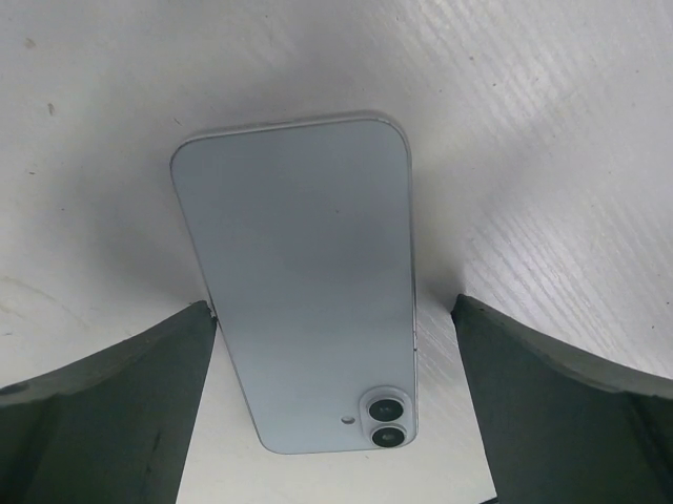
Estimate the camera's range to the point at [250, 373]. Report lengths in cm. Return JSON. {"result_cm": 16.8}
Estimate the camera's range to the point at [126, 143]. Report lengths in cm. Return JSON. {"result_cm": 12.0}
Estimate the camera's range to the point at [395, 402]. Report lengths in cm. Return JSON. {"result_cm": 16.7}
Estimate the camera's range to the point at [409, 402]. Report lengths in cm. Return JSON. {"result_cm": 17.2}
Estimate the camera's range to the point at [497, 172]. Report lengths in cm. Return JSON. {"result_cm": 12.1}
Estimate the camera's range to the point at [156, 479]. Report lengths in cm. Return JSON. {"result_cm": 10.0}
